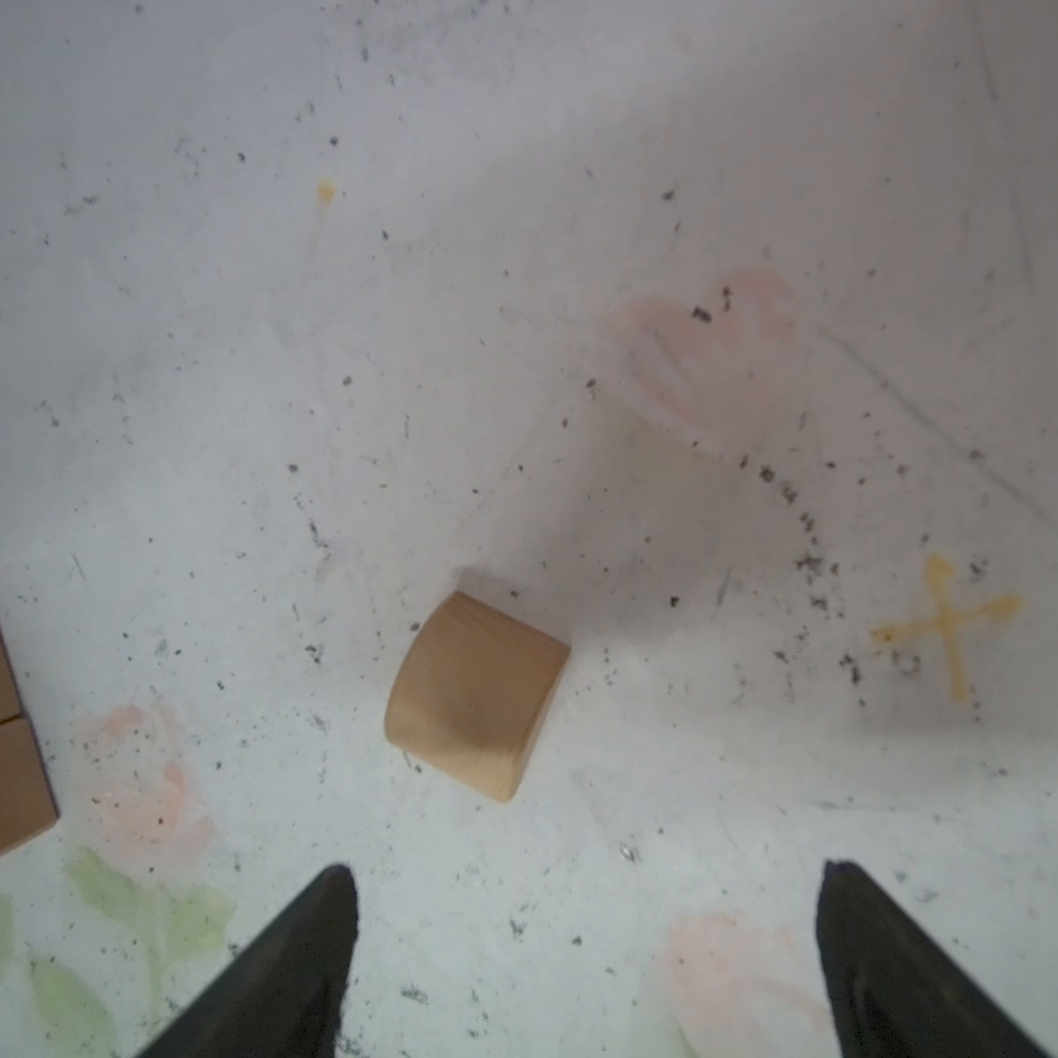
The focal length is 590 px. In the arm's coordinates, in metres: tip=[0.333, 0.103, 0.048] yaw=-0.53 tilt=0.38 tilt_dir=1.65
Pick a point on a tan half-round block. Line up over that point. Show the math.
Tan half-round block: at (479, 670)
Spot straight below the gripper: (621, 778)
Gap right in the image ≈ -0.027 m
Gap up in the image ≈ 0.026 m
Image right, in the arm's axes = (cos(yaw), sin(yaw)) = (cos(-0.53), sin(-0.53)) = (0.863, -0.506)
Image up, in the arm's axes = (-sin(yaw), cos(yaw)) = (0.506, 0.863)
Move = gap right * image right + gap up * image up = -0.027 * (0.863, -0.506) + 0.026 * (0.506, 0.863) = (-0.010, 0.036) m
New position = tip + move = (0.333, 0.103) + (-0.010, 0.036) = (0.323, 0.139) m
Distance to move = sqrt((-0.010)^2 + 0.036^2) = 0.037 m
Lined up before moving (within 0.02 m)? 0.037 >= 0.02, so no
